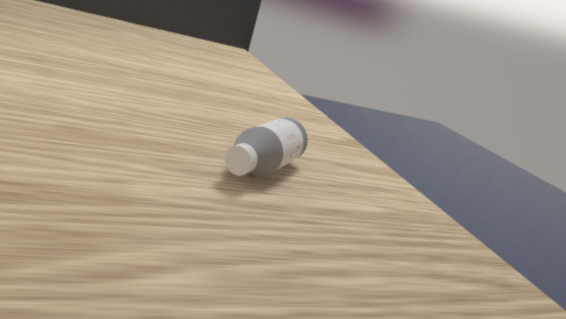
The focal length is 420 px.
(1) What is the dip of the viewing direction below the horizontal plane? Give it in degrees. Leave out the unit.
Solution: 20
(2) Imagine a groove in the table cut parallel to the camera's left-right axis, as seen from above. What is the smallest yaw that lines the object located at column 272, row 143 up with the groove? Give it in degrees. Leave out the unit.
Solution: 65
